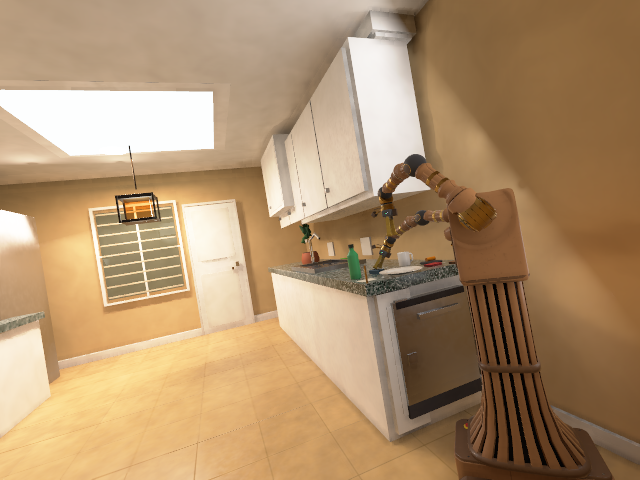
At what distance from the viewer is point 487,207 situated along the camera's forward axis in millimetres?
1042

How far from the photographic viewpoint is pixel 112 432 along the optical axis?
2331 millimetres

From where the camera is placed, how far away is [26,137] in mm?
3021

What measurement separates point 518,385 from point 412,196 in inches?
64.35

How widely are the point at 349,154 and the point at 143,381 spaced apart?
10.547 ft

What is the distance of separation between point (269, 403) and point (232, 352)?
1567 mm

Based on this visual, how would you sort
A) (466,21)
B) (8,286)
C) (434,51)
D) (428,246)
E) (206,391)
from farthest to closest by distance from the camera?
(8,286)
(206,391)
(428,246)
(434,51)
(466,21)

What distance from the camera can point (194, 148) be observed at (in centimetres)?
400.8

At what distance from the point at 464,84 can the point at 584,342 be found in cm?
156.9

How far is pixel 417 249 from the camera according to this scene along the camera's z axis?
8.441 feet

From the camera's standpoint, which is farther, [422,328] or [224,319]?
[224,319]

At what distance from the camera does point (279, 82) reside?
277.3 cm

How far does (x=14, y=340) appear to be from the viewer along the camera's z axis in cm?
288.4

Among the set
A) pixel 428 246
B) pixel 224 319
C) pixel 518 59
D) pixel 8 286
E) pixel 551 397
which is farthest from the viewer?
pixel 224 319

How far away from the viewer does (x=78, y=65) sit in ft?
6.99

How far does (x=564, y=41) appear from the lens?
136.3 cm

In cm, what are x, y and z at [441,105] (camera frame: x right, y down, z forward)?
(83.5, -92.4, 208.7)

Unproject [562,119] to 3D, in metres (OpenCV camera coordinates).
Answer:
(1.131, -0.562, 1.417)

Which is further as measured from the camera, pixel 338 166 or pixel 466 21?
pixel 338 166

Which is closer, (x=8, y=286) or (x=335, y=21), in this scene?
(x=335, y=21)

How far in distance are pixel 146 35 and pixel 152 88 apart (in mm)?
651

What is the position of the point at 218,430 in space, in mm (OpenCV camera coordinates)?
(-709, 1331, 2124)

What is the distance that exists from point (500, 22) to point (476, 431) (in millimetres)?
2035
